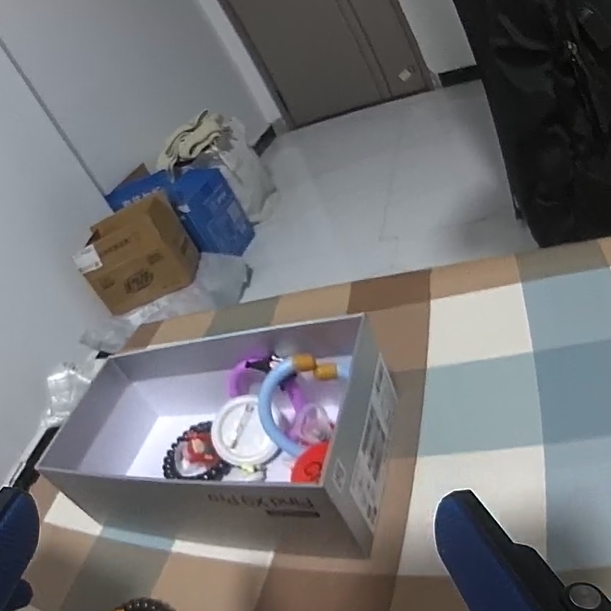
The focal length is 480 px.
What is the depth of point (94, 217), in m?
1.366
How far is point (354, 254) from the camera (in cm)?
122.0
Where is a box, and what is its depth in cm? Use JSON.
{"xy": [146, 397], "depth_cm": 33.5}
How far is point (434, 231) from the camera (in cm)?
112.3
